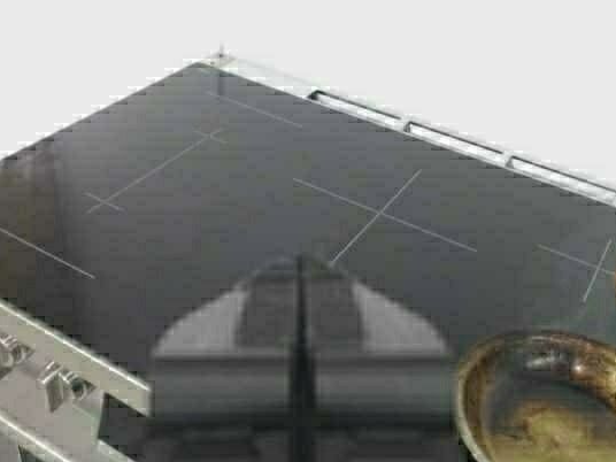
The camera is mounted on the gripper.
1. How far does the spot at <70, 213> lie from the point of view of this shot?
~743 millimetres
2. whats closer to the camera the spot at <114, 37> or the spot at <309, 222>
the spot at <309, 222>
3. How far off is the spot at <114, 37> from the spot at <218, 69>?
~182 millimetres
4. What is the distance between the camera and the spot at <247, 76>?
~1041 millimetres
5. What's the range from the camera to the spot at <218, 69>?
~1049 millimetres
6. How far is the spot at <571, 349> from me, looking through this camera?
~612 millimetres
7. In this image, is the spot at <12, 81> over 680 millimetres away from the camera?
yes
